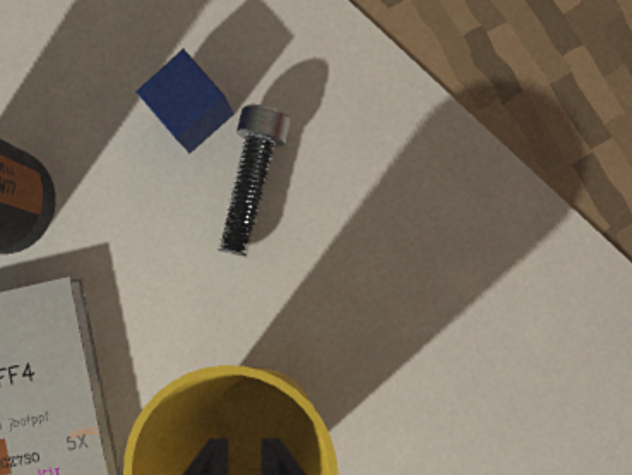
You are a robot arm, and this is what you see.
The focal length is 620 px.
The cup at (244,422) to the block at (185,102), how far, in cm? Answer: 16
What is the distance between the bolt at (252,170) and the surface at (321,201), measured point to point, in cm? Answer: 4
Length of the straight line joining the surface at (550,333) and the surface at (317,407), in cm? Answer: 12
What's the z-distance of the block at (185,102) from the camera, in cm? Answer: 29
